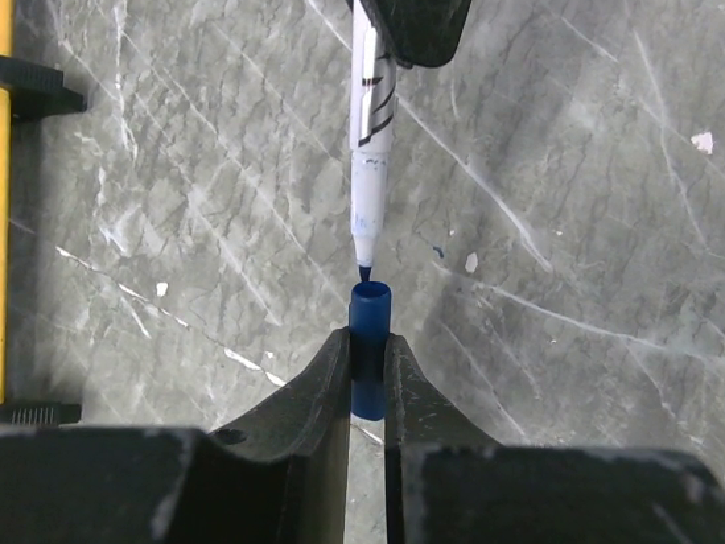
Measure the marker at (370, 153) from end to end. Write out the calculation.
Physical span: about 6.0 cm
Edges: (366, 280), (375, 30)
Span in the image = sqrt((375 - 366)^2 + (280 - 30)^2) = 250 px
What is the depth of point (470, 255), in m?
0.219
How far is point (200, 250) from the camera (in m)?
0.238
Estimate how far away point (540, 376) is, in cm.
21.0
